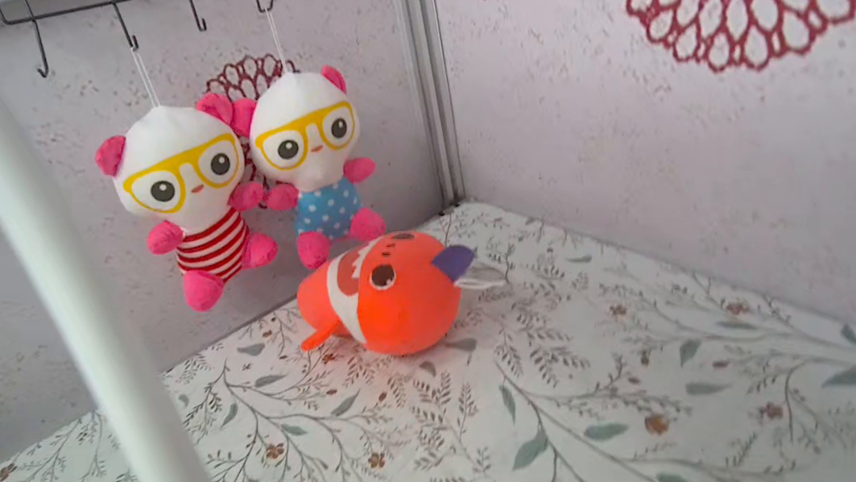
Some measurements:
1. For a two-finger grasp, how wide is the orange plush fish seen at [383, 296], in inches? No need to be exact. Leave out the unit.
4
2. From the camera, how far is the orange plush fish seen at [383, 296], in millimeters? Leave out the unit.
446
